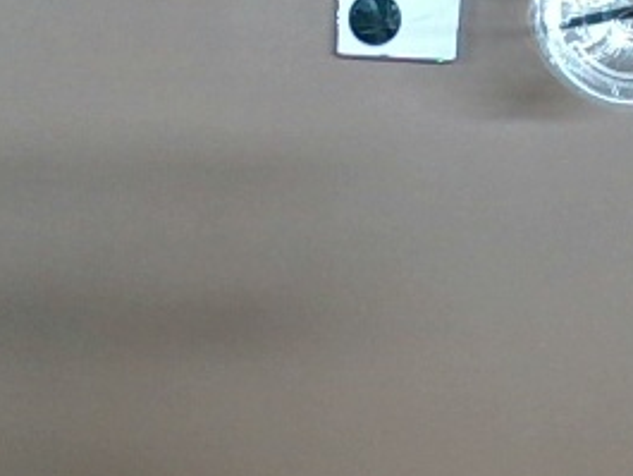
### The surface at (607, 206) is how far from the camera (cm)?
Estimated at 59.0cm.

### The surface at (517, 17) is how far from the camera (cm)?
Estimated at 56.8cm.

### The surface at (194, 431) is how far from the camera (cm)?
Estimated at 64.7cm.

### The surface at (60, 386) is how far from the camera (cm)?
Estimated at 64.7cm.

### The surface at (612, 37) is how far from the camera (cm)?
Estimated at 44.1cm.

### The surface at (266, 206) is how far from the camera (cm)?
Estimated at 60.8cm.

